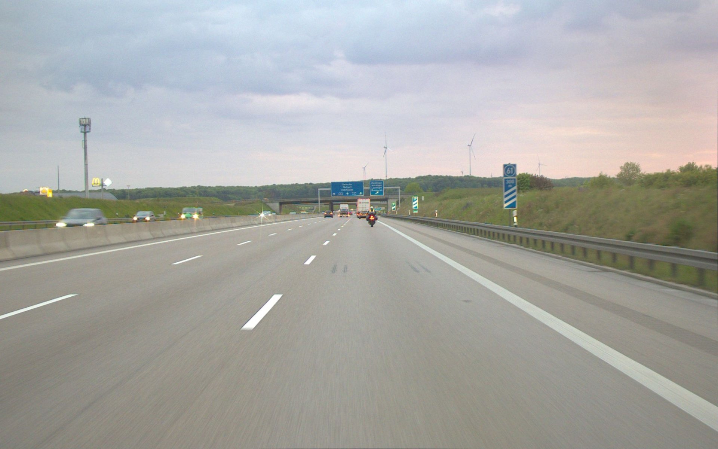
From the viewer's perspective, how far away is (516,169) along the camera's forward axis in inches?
2449

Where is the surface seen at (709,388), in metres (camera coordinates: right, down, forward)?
(2.87, 1.36, 10.43)

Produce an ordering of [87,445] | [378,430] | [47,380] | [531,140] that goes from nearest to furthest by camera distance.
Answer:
1. [87,445]
2. [378,430]
3. [47,380]
4. [531,140]

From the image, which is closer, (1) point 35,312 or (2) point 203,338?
(2) point 203,338

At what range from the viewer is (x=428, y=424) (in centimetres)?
882

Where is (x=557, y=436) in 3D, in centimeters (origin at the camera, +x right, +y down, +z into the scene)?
(131, 140, 836)

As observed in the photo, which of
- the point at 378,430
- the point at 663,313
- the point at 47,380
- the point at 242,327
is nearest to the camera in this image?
the point at 378,430

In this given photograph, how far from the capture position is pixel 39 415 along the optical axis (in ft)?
30.2

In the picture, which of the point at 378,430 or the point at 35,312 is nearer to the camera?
the point at 378,430

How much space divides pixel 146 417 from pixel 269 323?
724 centimetres

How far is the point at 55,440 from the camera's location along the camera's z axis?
8205mm

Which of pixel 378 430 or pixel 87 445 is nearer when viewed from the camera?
pixel 87 445

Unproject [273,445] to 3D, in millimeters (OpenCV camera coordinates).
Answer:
(-521, 1406, 8052)

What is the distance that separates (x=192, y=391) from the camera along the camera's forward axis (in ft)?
34.0

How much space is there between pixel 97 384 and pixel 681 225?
26.0 meters

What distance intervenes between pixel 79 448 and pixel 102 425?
0.79 metres

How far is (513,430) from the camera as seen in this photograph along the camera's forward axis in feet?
28.1

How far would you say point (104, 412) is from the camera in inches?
366

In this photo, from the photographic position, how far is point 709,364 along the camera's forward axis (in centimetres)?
1213

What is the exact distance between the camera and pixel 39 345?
13.8 metres

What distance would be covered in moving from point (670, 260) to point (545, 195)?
47.1 meters

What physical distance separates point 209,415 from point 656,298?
1257cm

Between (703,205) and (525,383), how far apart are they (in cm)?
2818
